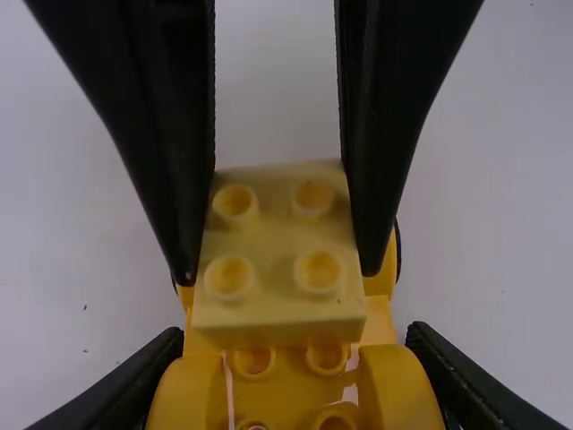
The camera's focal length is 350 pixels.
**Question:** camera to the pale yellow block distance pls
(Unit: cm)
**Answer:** 6.9 cm

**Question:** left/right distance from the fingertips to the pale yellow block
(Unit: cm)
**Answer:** left: 0.5 cm

